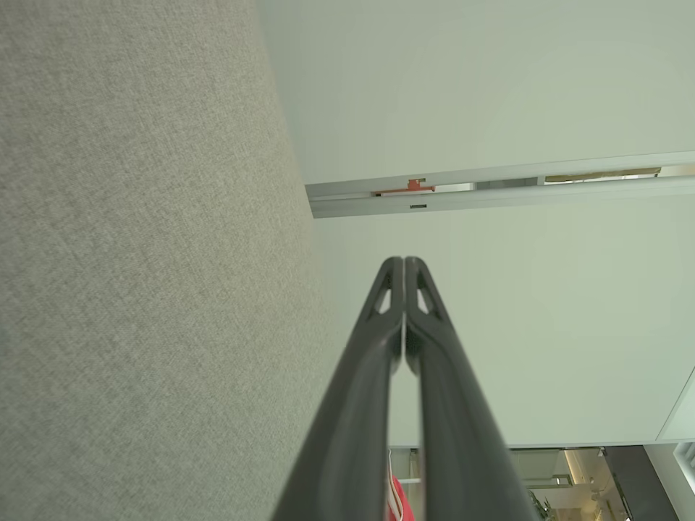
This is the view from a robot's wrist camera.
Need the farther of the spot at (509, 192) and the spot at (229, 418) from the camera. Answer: the spot at (509, 192)
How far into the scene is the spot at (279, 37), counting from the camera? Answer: 0.618 m
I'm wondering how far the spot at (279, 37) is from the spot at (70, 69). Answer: 0.555 m
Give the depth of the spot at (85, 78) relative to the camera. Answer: 0.163 m
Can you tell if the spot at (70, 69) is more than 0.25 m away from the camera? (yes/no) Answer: no
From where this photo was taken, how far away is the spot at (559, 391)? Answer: 0.990 m
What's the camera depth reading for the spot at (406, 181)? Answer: 0.723 m
